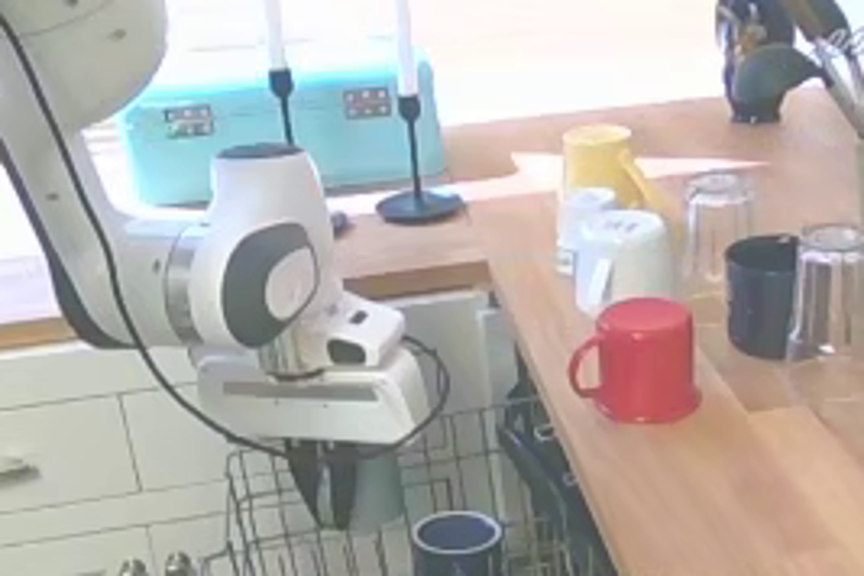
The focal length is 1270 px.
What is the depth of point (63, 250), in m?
0.898
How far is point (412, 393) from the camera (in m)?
1.040
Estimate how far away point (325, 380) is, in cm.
104.6
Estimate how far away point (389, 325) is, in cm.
102.9
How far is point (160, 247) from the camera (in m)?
0.909
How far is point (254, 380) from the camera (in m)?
1.068
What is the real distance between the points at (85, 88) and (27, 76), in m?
0.034
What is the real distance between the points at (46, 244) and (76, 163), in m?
0.065
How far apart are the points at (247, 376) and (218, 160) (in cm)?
20.2
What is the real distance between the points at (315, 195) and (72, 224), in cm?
18.5
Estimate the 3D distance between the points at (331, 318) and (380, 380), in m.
0.063
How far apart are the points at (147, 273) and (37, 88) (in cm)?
18.2
